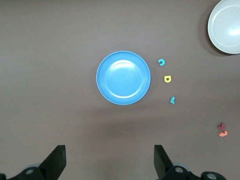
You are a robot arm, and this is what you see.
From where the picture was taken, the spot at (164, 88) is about 57.1 centimetres away.
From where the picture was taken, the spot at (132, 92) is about 56.7 centimetres away.
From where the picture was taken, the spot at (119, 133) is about 59.4 centimetres away.
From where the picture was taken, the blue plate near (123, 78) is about 56.3 centimetres away.
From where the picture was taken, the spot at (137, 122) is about 58.8 centimetres away.
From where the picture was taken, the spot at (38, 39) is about 56.0 centimetres away.
